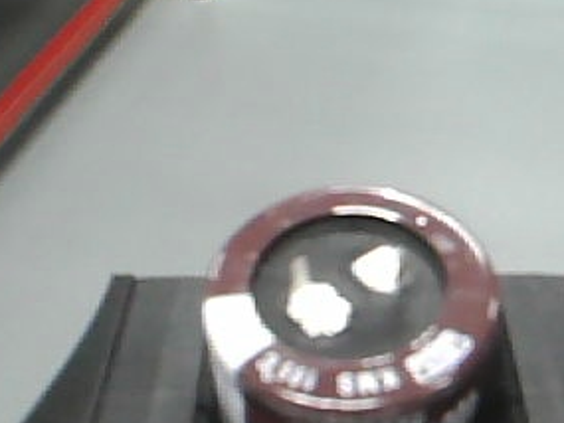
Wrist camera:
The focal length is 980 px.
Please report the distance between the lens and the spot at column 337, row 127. 1.897 metres.
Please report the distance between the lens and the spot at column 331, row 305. 0.103 metres.
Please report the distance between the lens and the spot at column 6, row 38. 2.184 metres.
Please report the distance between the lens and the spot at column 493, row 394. 0.107 metres.
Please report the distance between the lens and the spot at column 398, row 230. 0.110 metres.
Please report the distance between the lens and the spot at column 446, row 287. 0.106 metres.
